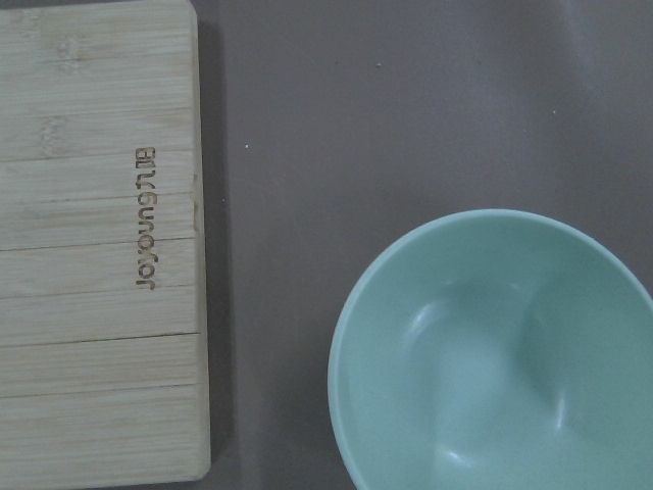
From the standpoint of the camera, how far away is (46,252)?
8.76 inches

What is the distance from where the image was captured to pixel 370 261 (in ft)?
0.794

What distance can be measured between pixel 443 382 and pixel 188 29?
0.221 metres

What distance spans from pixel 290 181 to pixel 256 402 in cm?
11.2

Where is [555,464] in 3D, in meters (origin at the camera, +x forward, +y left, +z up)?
(0.208, -0.100, -0.095)

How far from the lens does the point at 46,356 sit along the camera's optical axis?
0.214 meters

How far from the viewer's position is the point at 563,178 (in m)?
0.251

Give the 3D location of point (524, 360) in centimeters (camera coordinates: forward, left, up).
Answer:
(22.8, -9.5, -5.4)

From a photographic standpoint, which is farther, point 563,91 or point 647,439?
point 563,91

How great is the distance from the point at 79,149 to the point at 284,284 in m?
0.120

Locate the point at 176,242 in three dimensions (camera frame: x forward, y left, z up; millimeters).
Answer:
(225, 71, 3)

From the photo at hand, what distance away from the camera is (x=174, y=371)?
21.4 centimetres

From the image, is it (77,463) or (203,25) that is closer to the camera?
(77,463)

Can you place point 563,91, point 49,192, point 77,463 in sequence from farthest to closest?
point 563,91 → point 49,192 → point 77,463

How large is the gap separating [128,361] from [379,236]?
0.133 metres

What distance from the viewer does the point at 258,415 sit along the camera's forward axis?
0.226 metres

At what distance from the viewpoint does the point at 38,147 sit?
0.232 meters

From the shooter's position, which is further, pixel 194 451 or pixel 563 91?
pixel 563 91

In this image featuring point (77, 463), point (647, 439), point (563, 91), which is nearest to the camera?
point (647, 439)

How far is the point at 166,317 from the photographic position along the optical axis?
21.8cm

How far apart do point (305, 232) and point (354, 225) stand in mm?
26

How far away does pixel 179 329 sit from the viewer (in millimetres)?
217

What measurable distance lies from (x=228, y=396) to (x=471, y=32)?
0.770 ft
